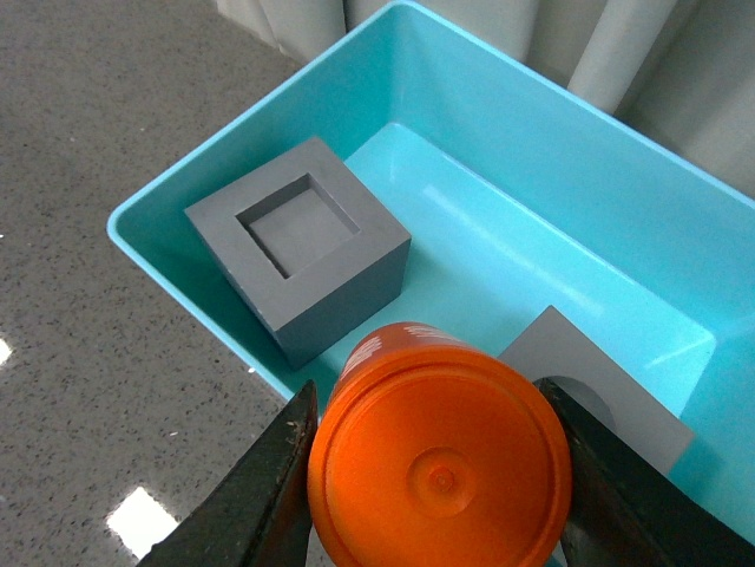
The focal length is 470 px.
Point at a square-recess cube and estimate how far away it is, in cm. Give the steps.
Position in the image: (310, 248)
Opposite edges: (256, 170), (364, 319)
Size in pixels = sqrt((364 - 256)^2 + (319 - 170)^2) = 184 px
Physical size ≈ 11.2 cm
Distance = focal length * physical size / size in pixels = 470 * 11.2 / 184 = 28.6 cm
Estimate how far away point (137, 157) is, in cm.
37.3
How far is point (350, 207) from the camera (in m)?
0.262
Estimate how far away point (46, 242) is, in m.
0.338
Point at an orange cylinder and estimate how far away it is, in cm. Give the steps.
Position in the image: (441, 466)
Opposite edges: (314, 444), (566, 444)
Size in pixels = 566 - 314 = 252 px
Physical size ≈ 4.3 cm
Distance = focal length * physical size / size in pixels = 470 * 4.3 / 252 = 8.0 cm
